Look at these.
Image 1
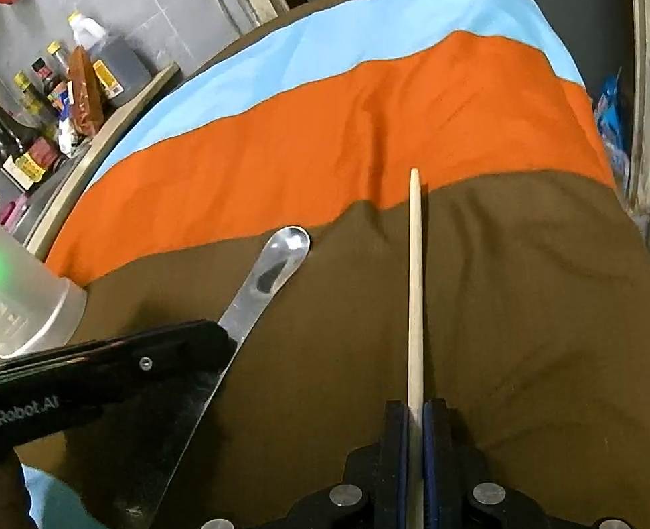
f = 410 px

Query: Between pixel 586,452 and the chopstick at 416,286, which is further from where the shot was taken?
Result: The chopstick at 416,286.
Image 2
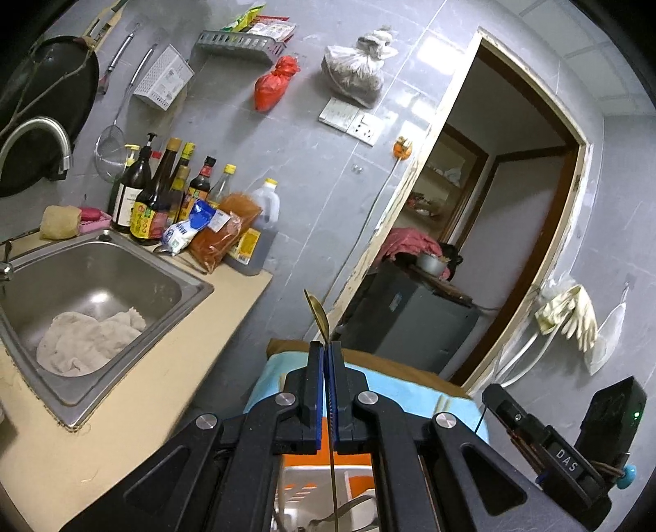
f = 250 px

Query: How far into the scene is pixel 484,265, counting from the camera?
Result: Approximately 1389 millimetres.
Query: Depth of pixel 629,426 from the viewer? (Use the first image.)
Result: Approximately 91 millimetres.
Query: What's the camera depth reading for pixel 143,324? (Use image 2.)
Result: Approximately 455 millimetres.
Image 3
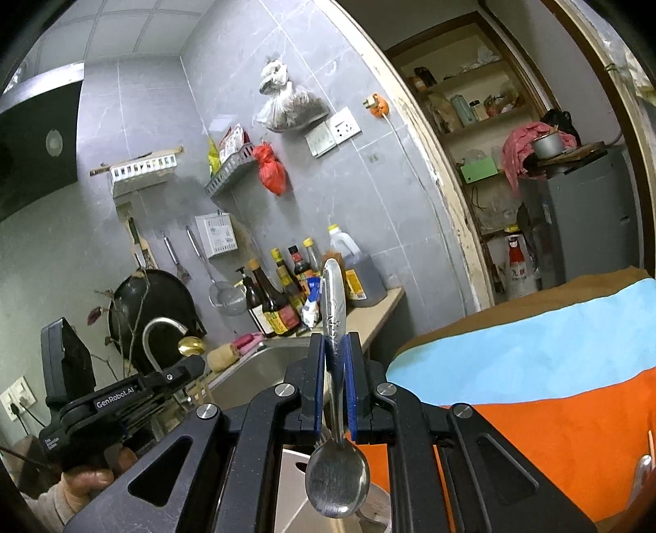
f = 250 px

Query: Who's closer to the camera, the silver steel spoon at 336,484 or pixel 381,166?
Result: The silver steel spoon at 336,484.
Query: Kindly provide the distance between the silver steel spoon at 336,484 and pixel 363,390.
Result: Approximately 46 millimetres.
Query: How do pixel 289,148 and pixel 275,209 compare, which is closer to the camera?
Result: Pixel 289,148.
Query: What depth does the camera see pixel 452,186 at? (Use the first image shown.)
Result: Approximately 175 millimetres.
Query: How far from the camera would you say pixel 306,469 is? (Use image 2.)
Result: Approximately 135 millimetres.
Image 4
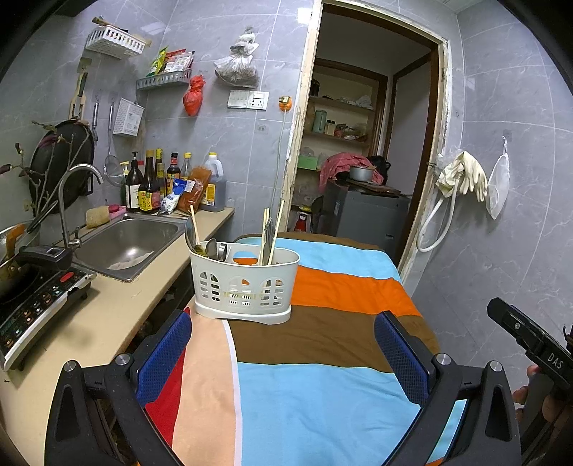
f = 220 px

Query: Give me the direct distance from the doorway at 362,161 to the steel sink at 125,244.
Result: Approximately 1855 millimetres.
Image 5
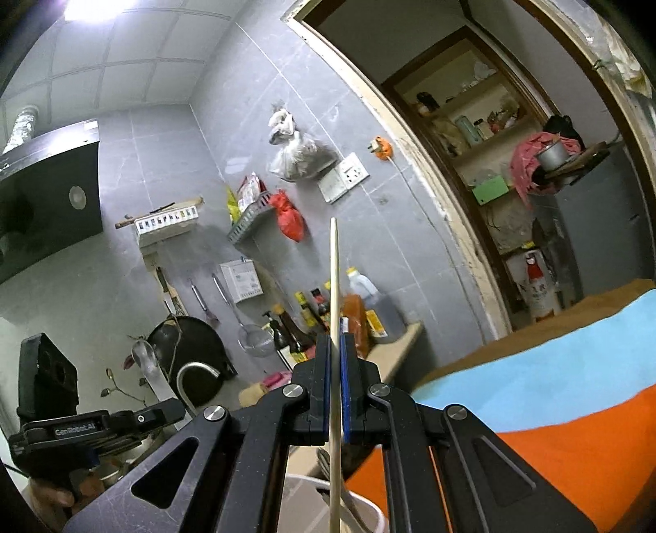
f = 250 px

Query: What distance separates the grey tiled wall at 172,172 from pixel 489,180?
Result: Approximately 1844 millimetres.
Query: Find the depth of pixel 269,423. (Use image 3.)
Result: Approximately 62 millimetres.
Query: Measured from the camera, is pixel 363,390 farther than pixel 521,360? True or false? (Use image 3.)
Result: False.
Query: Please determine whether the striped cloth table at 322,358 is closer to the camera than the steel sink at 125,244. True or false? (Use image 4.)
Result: True.
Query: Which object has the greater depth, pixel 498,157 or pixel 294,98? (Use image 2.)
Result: Pixel 498,157.
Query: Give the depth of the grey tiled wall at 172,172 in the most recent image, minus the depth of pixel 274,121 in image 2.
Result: 317 millimetres.
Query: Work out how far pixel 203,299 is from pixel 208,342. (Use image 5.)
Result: Approximately 176 millimetres.
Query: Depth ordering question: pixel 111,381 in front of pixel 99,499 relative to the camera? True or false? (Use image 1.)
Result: True.
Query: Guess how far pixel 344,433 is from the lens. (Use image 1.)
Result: Approximately 127 millimetres.
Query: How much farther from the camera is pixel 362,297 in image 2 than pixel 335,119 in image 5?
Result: 1038 millimetres.
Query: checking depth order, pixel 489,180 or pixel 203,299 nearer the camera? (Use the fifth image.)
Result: Pixel 203,299.
